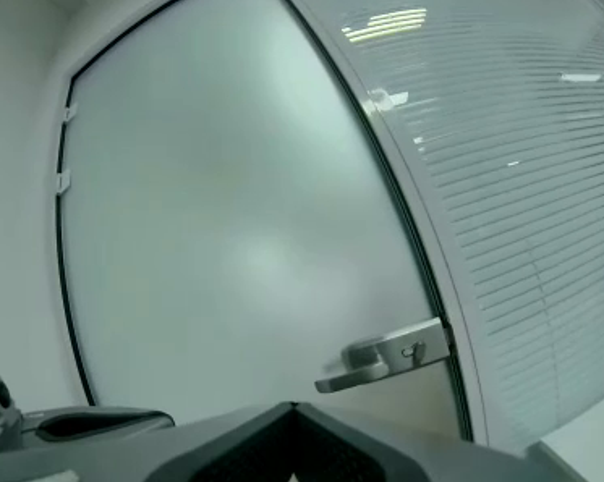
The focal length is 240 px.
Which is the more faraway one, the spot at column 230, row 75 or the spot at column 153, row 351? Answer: the spot at column 230, row 75
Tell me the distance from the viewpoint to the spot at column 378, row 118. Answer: 429 mm
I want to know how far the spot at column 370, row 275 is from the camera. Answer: 398 mm
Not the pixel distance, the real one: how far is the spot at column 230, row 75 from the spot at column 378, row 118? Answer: 372 mm
